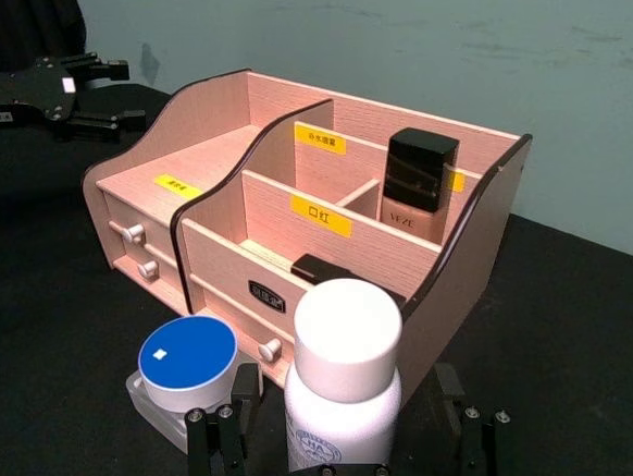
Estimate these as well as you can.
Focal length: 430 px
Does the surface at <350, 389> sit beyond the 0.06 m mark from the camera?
Yes.
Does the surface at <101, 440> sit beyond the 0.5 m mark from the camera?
No.
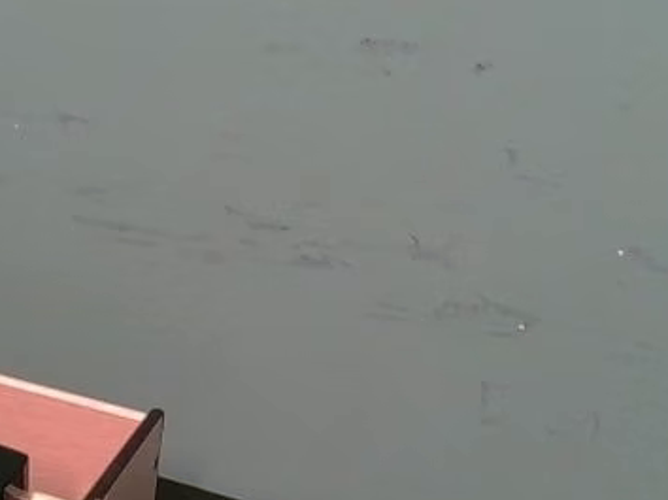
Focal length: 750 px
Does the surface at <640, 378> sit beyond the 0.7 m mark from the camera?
No.
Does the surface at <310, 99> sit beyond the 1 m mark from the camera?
No.
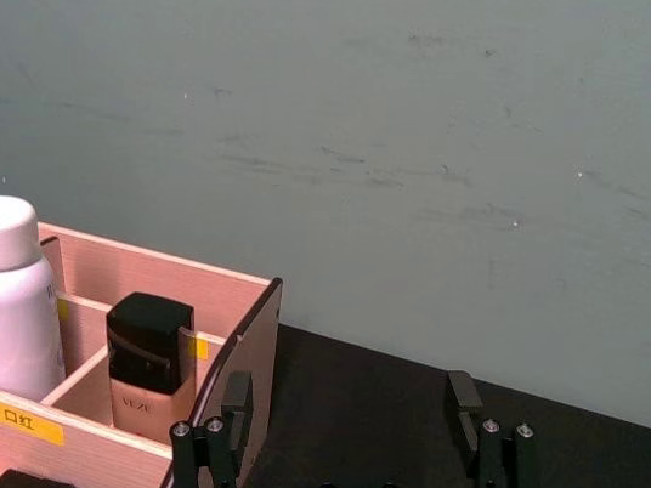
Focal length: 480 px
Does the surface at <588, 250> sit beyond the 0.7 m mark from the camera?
No.
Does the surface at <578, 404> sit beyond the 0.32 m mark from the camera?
Yes.
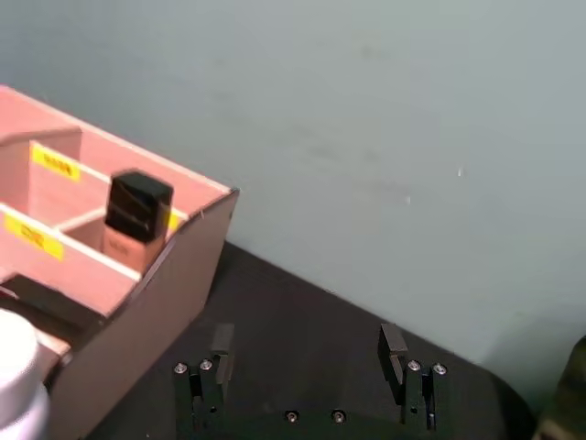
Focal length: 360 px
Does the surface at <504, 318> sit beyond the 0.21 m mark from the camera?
Yes.
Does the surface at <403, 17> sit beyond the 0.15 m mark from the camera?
Yes.
